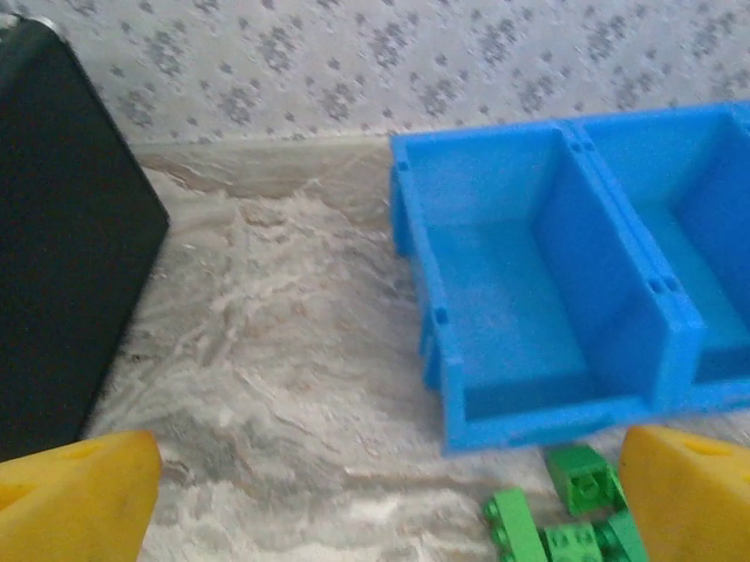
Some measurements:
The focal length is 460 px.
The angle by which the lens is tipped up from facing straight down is 34 deg.
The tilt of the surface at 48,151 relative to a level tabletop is 89 deg.
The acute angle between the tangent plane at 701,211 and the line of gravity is 1 deg.
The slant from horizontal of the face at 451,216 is 85 deg.
